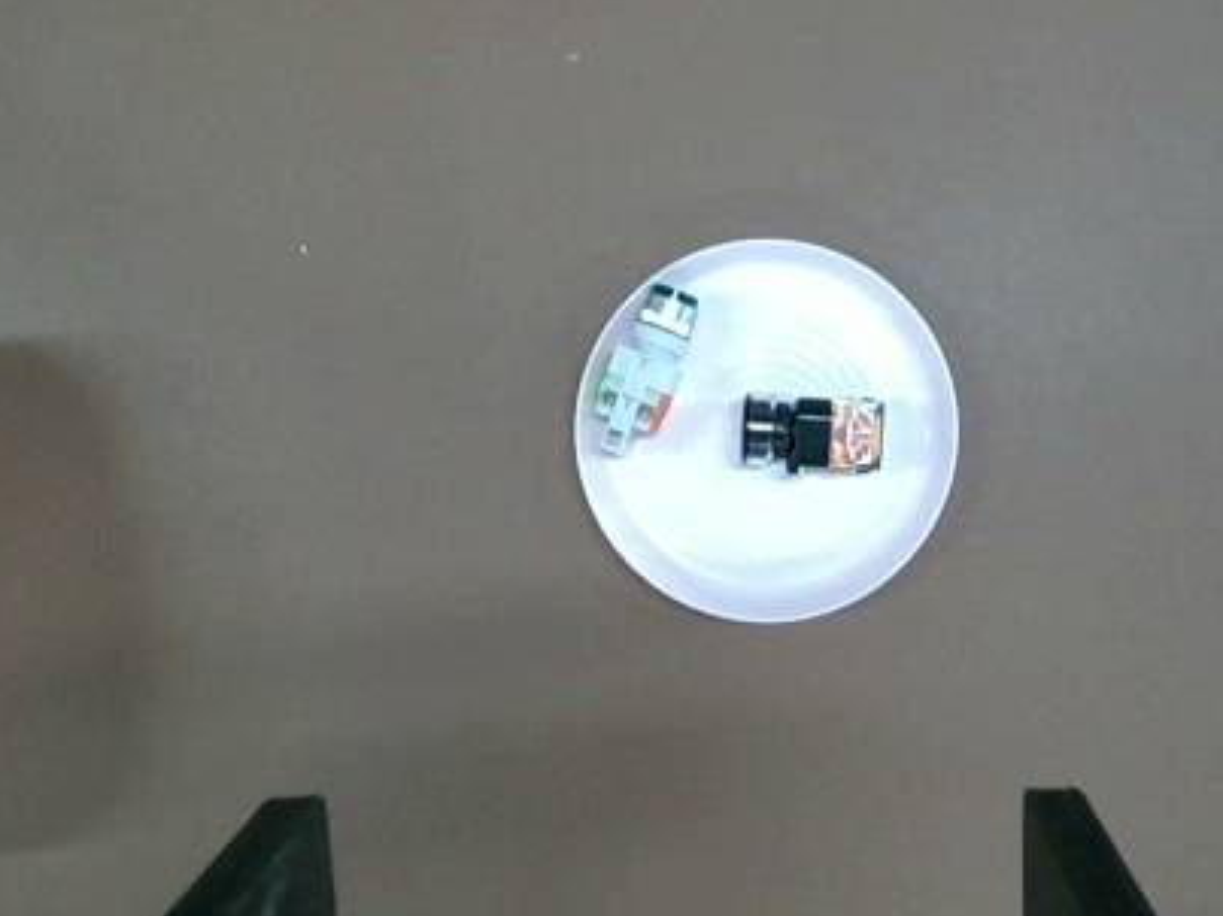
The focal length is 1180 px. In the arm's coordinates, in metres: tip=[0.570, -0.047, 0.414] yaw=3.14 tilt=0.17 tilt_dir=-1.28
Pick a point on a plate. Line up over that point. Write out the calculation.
Plate: pixel (763, 547)
Spot straight below the gripper: (768, 549)
Error right in the picture ≈ -0.002 m
Error up in the picture ≈ 0.001 m
Picture right, in the arm's axes = (cos(yaw), sin(yaw)) = (cos(3.14), sin(3.14)) = (-1.000, 0.002)
Picture up, in the arm's axes = (-sin(yaw), cos(yaw)) = (-0.002, -1.000)
Move = error right * picture right + error up * picture up = -0.002 * (-1.000, 0.002) + 0.001 * (-0.002, -1.000) = (0.002, -0.001) m
New position = tip + move = (0.570, -0.047) + (0.002, -0.001) = (0.572, -0.048) m
Length of the move = sqrt(0.002^2 + (-0.001)^2) = 0.002 m
Already lined up (within 0.02 m)? 0.002 < 0.02, so yes
